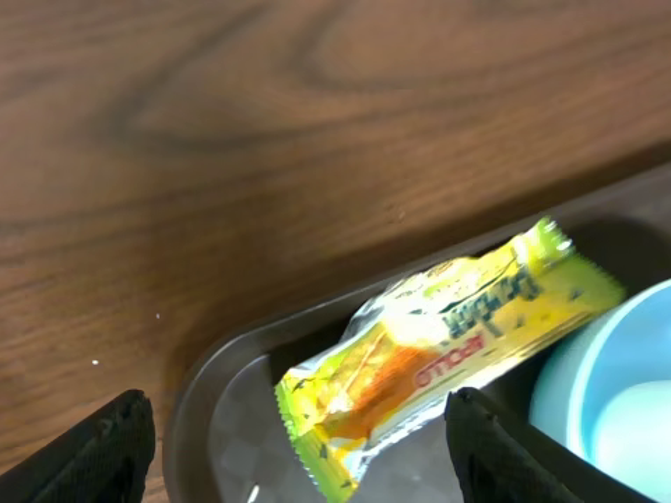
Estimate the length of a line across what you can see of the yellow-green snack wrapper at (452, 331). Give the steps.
Physical size ≈ 13.6 cm
Edges: (293, 446), (571, 246)
Apparent size = √((571 - 293)² + (446 - 246)²) = 342 px
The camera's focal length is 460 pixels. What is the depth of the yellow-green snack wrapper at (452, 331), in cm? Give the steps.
Distance from the camera = focal length × physical size / apparent size = 460 × 13.6 / 342 = 18.3 cm
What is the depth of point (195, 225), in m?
0.201
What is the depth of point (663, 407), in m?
0.153
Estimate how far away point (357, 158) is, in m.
0.210
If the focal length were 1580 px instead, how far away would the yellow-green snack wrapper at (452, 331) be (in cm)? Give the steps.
Distance from the camera = focal length × physical size / apparent size = 1580 × 13.6 / 342 = 62.8 cm
